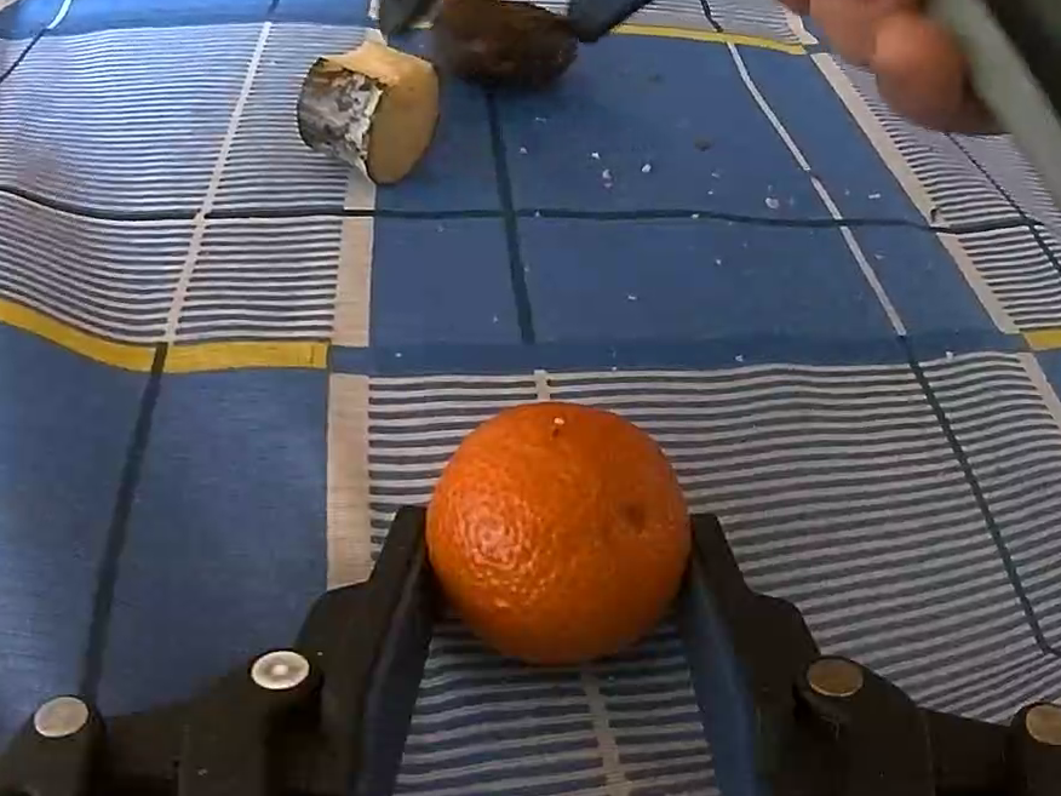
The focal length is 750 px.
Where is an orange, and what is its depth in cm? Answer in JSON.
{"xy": [556, 522], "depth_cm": 9.3}
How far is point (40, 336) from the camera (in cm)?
12.5
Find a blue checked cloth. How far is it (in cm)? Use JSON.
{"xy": [138, 370], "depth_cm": 13.6}
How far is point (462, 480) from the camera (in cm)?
10.1
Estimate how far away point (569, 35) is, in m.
0.22
